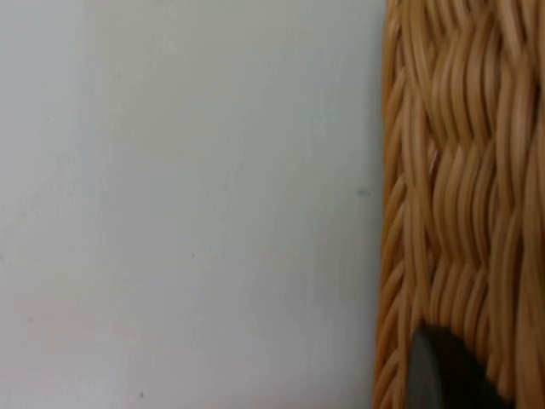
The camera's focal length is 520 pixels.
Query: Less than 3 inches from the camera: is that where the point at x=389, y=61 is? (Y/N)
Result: N
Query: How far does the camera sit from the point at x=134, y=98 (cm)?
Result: 14.2
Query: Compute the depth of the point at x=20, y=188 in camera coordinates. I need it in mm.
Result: 128
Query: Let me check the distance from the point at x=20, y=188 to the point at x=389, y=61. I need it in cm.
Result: 10.9
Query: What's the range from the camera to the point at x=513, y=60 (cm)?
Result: 11.3
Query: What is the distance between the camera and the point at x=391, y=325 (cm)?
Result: 15.7
